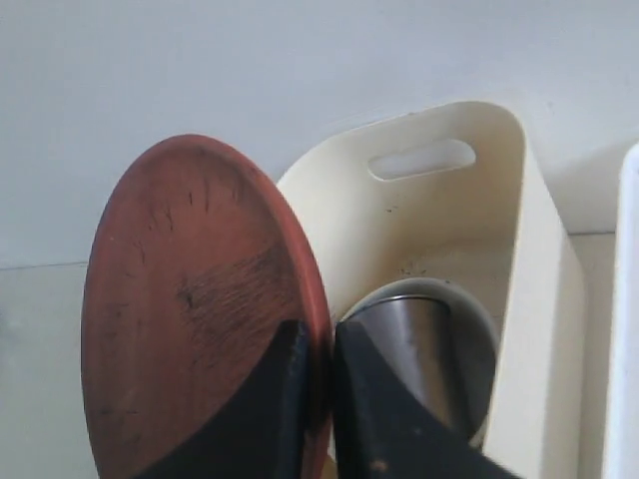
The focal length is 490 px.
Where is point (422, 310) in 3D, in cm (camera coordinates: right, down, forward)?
(6.3, 5.5, 29.8)

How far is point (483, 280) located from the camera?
1.198ft

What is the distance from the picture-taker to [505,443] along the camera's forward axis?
18.1 centimetres

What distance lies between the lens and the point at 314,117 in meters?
0.33

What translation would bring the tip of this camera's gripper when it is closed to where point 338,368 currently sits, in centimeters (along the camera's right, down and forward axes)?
(0.5, -0.1, -1.9)

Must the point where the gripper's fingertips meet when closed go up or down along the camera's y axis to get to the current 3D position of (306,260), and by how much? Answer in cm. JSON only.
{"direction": "up", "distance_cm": 2.2}

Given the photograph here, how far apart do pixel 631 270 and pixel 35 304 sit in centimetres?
94.4

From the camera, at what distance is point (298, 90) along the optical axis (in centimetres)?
31.5

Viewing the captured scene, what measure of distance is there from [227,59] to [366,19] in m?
0.10

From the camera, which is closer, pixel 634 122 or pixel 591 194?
pixel 634 122

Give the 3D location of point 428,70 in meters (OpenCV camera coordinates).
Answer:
(0.060, -0.081, 0.268)

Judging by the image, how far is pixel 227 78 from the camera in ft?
1.08

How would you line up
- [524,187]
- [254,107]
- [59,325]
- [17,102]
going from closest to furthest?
1. [524,187]
2. [254,107]
3. [17,102]
4. [59,325]

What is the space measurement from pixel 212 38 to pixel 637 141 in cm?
24.5

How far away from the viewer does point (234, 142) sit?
392 millimetres

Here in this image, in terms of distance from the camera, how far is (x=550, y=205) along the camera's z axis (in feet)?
0.86

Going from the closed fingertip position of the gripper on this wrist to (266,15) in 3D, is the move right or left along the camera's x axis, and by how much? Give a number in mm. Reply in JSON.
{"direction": "left", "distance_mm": 28}

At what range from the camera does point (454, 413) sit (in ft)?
0.86

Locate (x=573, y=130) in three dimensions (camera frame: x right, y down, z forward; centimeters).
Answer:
(13.9, -4.9, 27.0)

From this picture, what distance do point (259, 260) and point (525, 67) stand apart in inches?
7.36

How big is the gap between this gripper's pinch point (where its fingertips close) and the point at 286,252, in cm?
2.5

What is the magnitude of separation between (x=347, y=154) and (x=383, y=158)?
2.5 cm

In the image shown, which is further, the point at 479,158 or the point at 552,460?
the point at 479,158

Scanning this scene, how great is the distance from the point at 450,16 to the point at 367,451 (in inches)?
8.57

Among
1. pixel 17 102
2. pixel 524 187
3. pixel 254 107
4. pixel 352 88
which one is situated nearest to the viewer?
pixel 524 187

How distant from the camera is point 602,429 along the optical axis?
270mm
